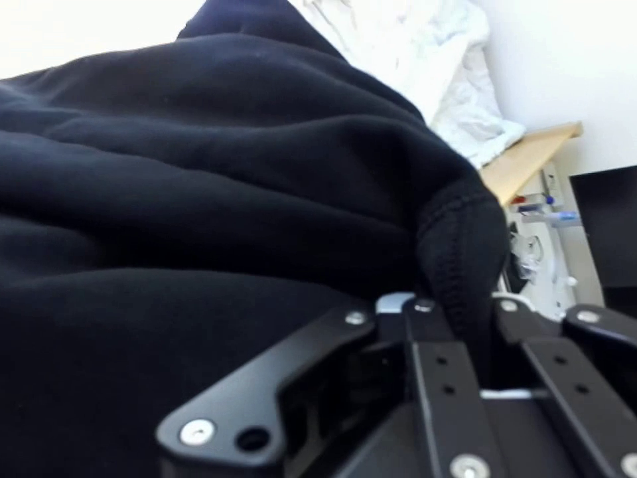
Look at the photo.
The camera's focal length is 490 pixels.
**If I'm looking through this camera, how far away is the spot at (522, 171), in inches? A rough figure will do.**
68 inches

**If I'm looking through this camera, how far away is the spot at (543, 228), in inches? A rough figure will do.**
84 inches

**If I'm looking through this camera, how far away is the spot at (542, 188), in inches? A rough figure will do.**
75 inches

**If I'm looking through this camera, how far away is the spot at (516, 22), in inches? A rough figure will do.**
70 inches

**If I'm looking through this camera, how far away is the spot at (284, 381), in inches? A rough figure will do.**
4 inches

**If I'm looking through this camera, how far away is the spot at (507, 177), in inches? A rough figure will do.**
68 inches

